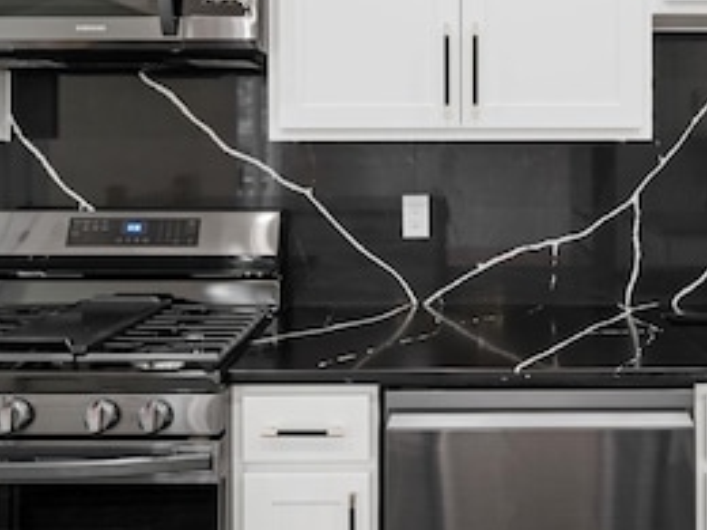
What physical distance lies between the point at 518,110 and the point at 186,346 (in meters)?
0.90

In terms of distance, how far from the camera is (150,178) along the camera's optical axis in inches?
115

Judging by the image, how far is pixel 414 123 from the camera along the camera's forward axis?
2.50 m

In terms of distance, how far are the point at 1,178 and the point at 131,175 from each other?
13.9 inches

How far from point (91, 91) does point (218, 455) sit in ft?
3.85

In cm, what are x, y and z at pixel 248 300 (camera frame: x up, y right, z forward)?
(-9, -26, 286)

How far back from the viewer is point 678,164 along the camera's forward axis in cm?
281

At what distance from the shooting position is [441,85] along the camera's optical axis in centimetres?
248

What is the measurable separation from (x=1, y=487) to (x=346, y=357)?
0.70 m

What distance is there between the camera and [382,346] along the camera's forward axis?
2.44 metres

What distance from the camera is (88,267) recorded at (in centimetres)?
289

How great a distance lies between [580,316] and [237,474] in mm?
976

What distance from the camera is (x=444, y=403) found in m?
2.22

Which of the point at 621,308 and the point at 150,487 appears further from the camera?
the point at 621,308

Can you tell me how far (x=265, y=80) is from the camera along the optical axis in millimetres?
2899

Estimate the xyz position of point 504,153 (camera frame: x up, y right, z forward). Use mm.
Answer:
(294, 398, 2846)

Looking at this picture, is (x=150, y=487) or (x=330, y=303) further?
(x=330, y=303)

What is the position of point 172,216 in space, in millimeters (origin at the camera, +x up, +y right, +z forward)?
(131, -463, 2876)

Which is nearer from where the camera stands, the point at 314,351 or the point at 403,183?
the point at 314,351

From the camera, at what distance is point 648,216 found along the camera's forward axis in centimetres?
284

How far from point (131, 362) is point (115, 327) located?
0.79 ft
